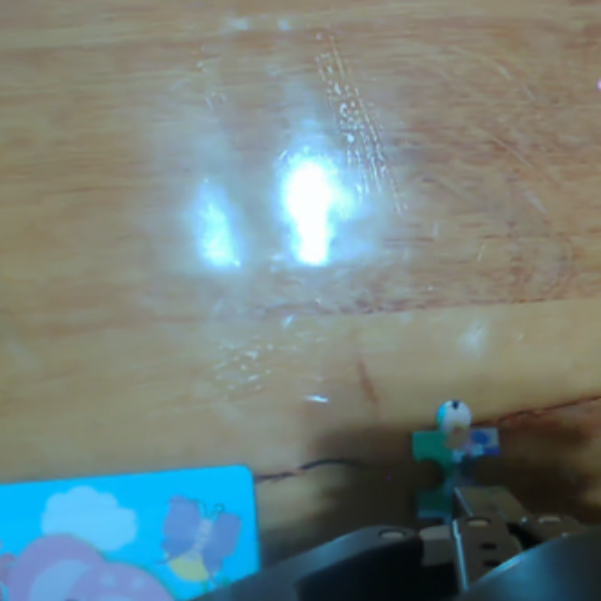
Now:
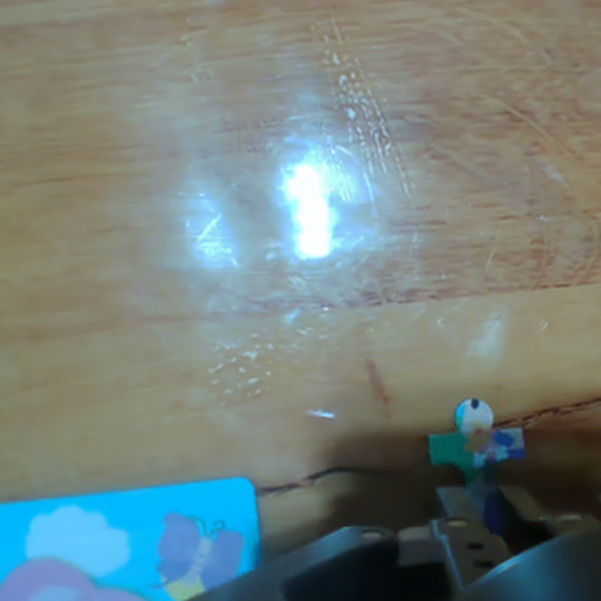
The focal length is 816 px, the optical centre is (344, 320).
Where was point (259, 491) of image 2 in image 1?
[257, 478]
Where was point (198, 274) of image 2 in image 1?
[206, 279]
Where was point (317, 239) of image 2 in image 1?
[316, 252]
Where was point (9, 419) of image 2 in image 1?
[30, 406]
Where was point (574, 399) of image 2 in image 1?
[545, 403]
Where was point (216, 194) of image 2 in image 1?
[224, 208]
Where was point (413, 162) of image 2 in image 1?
[405, 183]
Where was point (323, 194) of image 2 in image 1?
[322, 211]
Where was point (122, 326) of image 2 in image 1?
[135, 325]
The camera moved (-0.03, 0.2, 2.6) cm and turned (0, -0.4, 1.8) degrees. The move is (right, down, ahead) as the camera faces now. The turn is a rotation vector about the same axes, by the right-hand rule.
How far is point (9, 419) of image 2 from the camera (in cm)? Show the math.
In image 1: (30, 406)
Lens distortion: small
With the camera's turn undone = (30, 406) rotated by (0, 0.4, -1.8) degrees = (39, 415)
Shift in x = 39 − 9 = 30 px
Pixels from centre = 39 − 344 = -305 px
Depth = (focal length × move right − pixels from centre × move ahead) / shift = (816 × (-0.03) − (-305) × 2.6) / 30 = (-24.48 − (-793)) / 30 = 768.52 / 30 = 25.6 cm
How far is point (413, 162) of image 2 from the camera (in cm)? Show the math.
In image 1: (405, 183)
Lens distortion: small
With the camera's turn undone = (405, 183) rotated by (0, 0.4, -1.8) degrees = (406, 181)
Shift in y = 181 − 162 = 19 px
Pixels from centre = 181 − 320 = -139 px
Depth = (focal length × move down − pixels from centre × move ahead) / shift = (816 × 0.2 − (-139) × 2.6) / 19 = (163.2 − (-361.4)) / 19 = 524.6 / 19 = 27.6 cm
